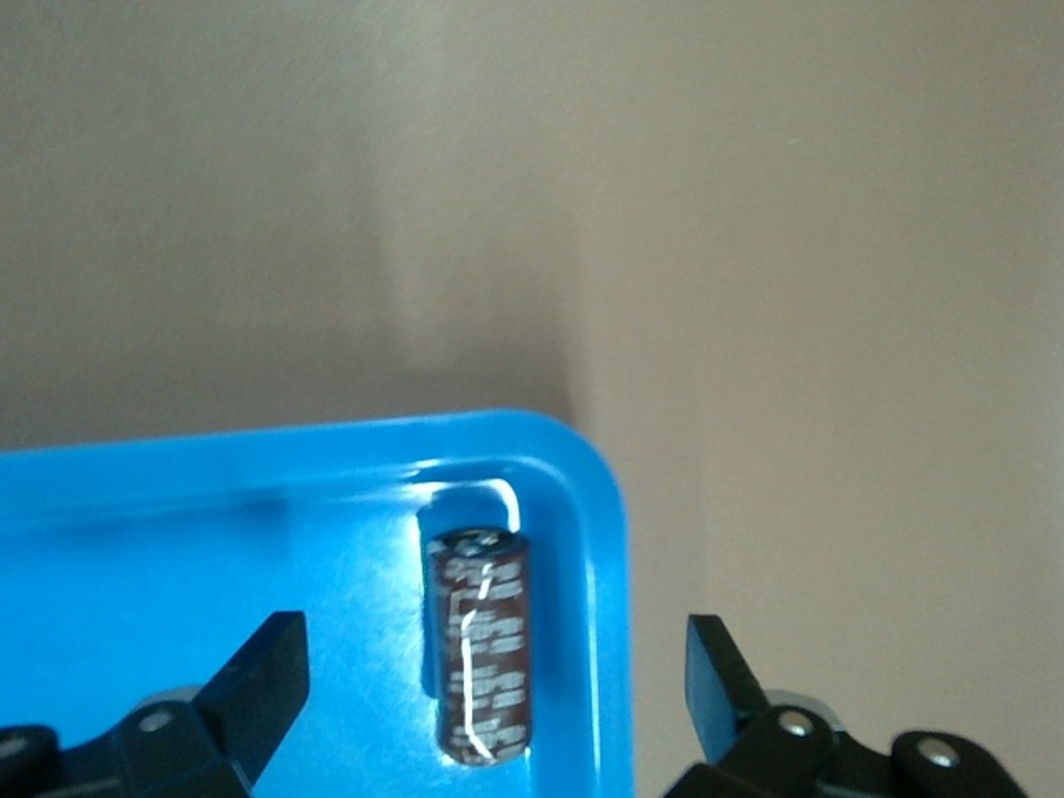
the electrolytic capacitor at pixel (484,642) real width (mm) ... 26
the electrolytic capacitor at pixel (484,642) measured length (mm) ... 67
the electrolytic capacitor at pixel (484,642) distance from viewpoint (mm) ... 174
